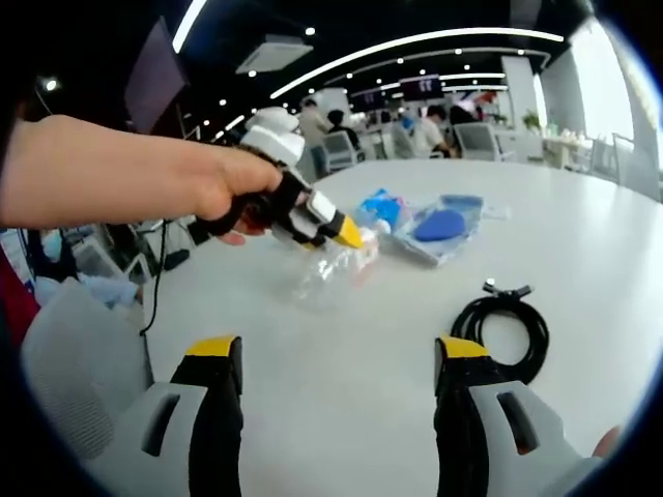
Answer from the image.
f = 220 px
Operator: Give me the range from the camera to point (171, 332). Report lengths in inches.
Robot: 10.4 inches
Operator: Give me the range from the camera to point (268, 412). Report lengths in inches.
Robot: 5.9 inches
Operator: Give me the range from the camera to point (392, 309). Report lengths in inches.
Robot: 9.3 inches
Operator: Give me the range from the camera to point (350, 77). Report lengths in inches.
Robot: 182.6 inches
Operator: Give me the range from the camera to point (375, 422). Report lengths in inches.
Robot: 5.0 inches
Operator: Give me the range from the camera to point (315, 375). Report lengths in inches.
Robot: 7.2 inches
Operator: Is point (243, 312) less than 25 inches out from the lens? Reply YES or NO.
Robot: YES
